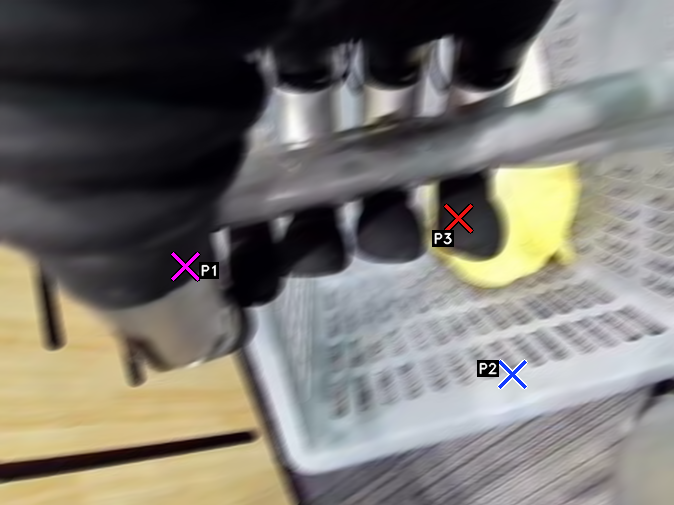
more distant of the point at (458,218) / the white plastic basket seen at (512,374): white plastic basket seen at (512,374)
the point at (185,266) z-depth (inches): 2.7
